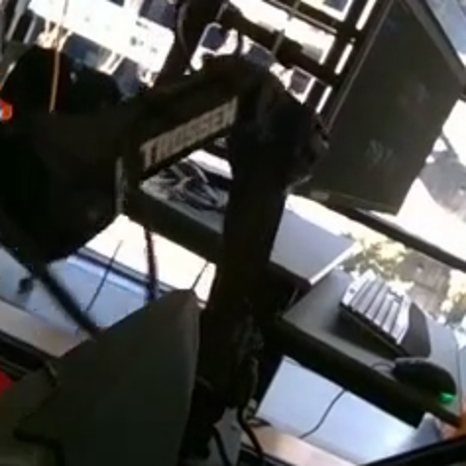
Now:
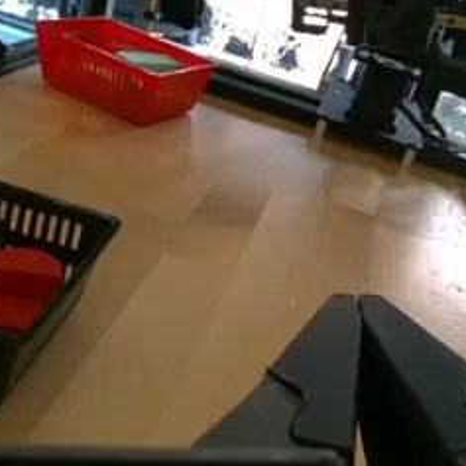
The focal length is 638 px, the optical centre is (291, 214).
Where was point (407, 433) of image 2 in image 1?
on the gripper
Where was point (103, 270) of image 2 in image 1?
out of view
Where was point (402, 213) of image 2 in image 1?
out of view
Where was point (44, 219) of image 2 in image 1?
out of view
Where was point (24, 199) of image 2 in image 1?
out of view
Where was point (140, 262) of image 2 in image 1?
out of view
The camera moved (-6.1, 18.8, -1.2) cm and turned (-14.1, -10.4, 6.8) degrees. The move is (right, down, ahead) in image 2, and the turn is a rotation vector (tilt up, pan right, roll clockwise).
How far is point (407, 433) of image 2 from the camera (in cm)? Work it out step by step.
Same point in image 1: it moves with the camera, so can't triangulate
Depth by eye ≈ 7.0 cm
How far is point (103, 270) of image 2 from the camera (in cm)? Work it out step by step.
Same point in image 1: out of view, so can't triangulate
Depth by eye ≈ 39.2 cm
